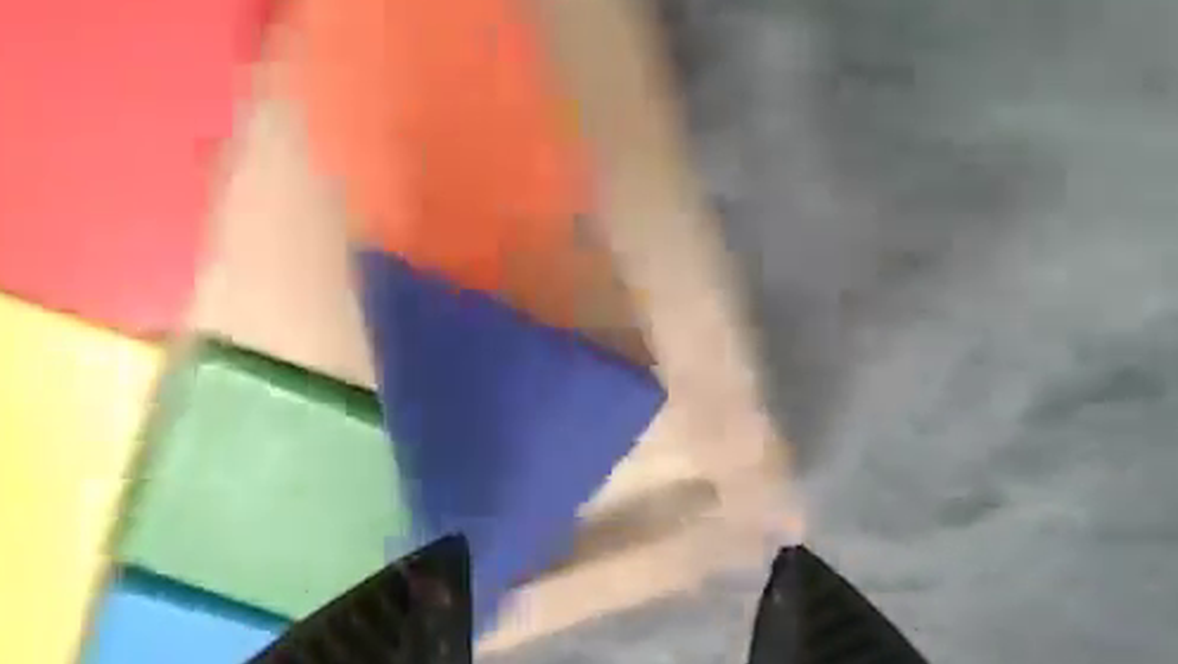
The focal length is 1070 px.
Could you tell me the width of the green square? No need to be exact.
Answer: 4 cm.
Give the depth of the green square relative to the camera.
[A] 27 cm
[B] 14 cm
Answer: B
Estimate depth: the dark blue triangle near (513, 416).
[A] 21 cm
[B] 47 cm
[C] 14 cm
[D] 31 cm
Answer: C
